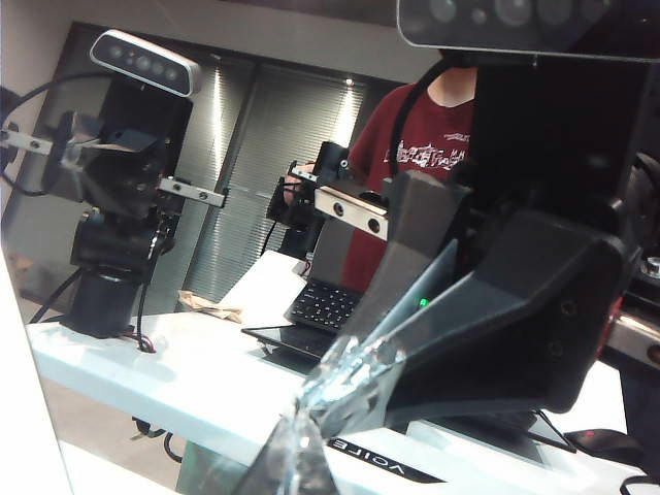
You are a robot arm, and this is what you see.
Please identify which of the spot at pixel (123, 45) and the spot at pixel (284, 442) is nearest the camera. the spot at pixel (284, 442)
Checking: how far is the spot at pixel (390, 325) from my camera right now? No need to be exact. 14 centimetres
